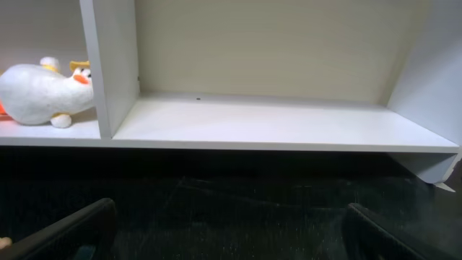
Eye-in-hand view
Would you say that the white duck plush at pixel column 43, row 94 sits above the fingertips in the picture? yes
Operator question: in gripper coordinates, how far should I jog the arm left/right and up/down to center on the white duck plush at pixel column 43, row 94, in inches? left 9.1 inches; down 0.8 inches
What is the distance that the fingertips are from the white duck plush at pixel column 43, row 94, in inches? about 11.9 inches
